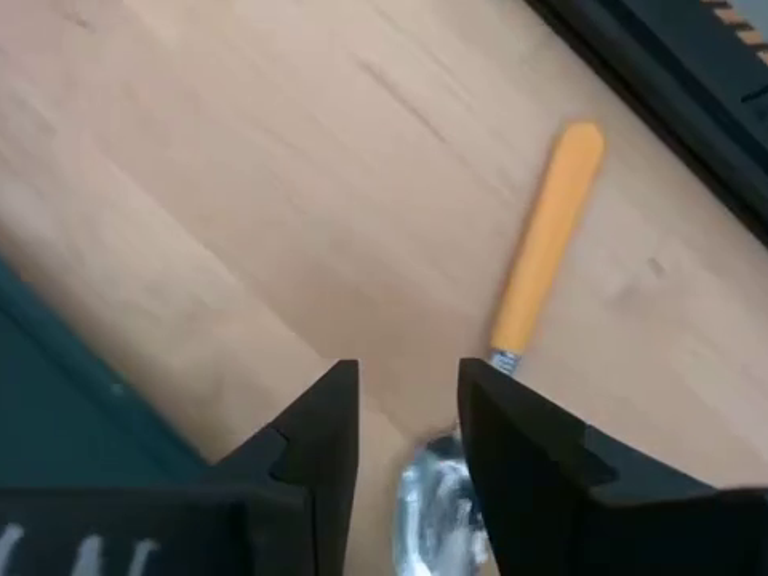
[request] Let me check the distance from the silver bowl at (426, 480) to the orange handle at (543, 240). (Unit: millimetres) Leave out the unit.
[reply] 105
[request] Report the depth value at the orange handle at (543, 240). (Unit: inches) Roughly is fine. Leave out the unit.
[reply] 8
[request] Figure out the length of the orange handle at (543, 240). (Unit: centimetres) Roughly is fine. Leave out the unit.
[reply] 10
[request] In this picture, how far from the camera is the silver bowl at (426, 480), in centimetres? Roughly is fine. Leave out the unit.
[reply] 20
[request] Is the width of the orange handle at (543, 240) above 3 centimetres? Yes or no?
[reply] no
